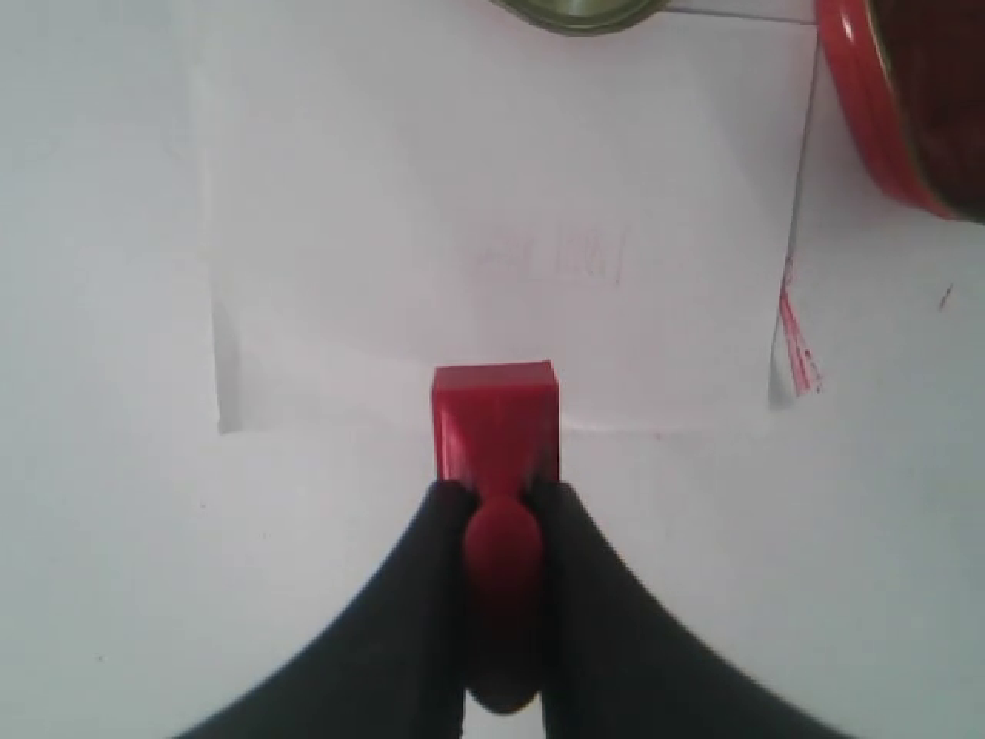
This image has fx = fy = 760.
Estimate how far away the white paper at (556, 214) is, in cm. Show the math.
Real span ~ 14.2 cm
Opposite edges: (208, 214), (790, 214)
Apparent span = 790 - 208 = 582 px
Distance = focal length * real span / apparent span = 760 * 14.2 / 582 = 18.5 cm
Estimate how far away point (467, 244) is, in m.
0.185
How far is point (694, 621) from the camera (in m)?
0.218
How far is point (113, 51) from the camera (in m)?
0.166
